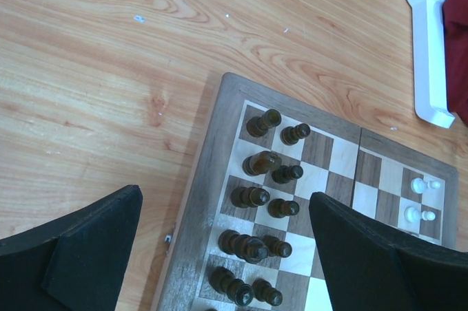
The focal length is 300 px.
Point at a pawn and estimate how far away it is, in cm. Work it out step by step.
Position in the image: (293, 133)
Edges: (281, 140), (309, 126)
Apparent size = √((309 − 281)² + (140 − 126)²) = 31 px
Physical size ≈ 2.6 cm
Distance = focal length × physical size / apparent size = 300 × 2.6 / 31 = 25.2 cm
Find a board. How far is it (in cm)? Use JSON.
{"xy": [360, 168], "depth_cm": 27.6}
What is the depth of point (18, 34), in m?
0.22
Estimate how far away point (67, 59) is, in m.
0.23
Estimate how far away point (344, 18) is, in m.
0.33
